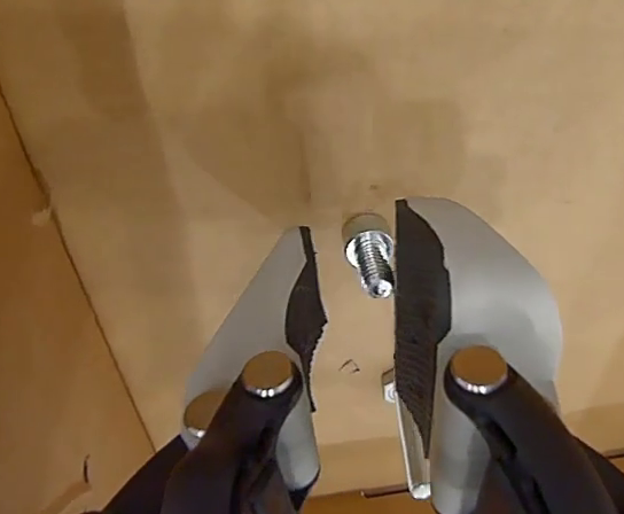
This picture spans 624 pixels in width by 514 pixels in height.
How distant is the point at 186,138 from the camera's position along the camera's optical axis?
123 millimetres

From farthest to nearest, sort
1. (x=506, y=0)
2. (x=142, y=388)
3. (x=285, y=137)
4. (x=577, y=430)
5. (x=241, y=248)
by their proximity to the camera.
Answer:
(x=577, y=430), (x=142, y=388), (x=241, y=248), (x=285, y=137), (x=506, y=0)

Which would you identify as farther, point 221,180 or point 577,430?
point 577,430

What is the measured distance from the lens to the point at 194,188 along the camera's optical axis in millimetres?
131

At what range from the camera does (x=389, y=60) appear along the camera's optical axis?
11.1cm

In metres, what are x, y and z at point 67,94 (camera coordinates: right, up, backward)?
(-0.047, 0.031, -0.116)

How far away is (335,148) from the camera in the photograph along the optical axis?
0.411 ft

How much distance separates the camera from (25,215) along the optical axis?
0.123 metres

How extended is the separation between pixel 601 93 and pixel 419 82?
44mm

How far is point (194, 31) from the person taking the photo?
107mm

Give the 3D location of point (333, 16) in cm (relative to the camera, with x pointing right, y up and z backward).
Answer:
(0.3, 4.6, -10.5)

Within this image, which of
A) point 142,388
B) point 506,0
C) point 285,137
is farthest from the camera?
point 142,388

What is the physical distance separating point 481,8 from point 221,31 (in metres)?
0.050

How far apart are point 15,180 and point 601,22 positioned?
0.403ft

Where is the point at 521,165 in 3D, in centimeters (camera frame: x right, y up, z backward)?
(5.0, 2.2, -12.9)

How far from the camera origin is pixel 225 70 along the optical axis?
11.3 cm

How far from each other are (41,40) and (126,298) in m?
0.067

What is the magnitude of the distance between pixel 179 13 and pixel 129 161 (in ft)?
0.115

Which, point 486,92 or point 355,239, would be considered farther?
point 355,239

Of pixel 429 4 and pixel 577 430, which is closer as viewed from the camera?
pixel 429 4

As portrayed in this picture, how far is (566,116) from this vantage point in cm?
12.1

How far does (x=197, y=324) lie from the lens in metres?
0.162

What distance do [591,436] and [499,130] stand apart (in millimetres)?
170
